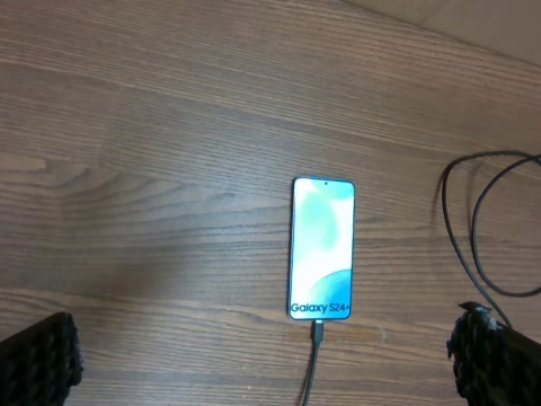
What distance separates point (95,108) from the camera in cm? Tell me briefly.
Close to 35.8 centimeters.
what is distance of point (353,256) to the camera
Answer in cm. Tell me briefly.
Depth: 42.5 centimeters.
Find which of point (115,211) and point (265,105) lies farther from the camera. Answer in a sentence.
I'd go with point (265,105).
